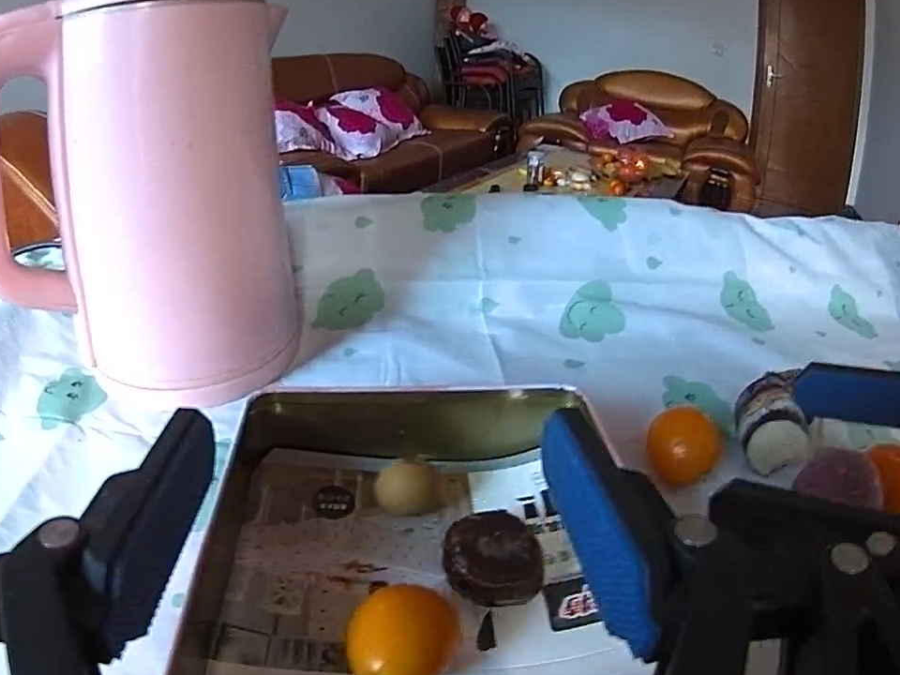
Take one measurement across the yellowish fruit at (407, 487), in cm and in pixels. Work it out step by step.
Actual size ≈ 2.7 cm
Endpoints: (374, 487), (439, 487)
Size in the image = 439 - 374 = 65 px
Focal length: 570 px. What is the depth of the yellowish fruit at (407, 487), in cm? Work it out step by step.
Distance = focal length × actual size / size in the image = 570 × 2.7 / 65 = 23.7 cm
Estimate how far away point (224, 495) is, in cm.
18.5
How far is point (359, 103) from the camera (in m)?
2.981
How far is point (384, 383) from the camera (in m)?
0.325
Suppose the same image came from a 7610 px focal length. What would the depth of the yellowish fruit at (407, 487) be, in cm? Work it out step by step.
Distance = focal length × actual size / size in the image = 7610 × 2.7 / 65 = 316.1 cm
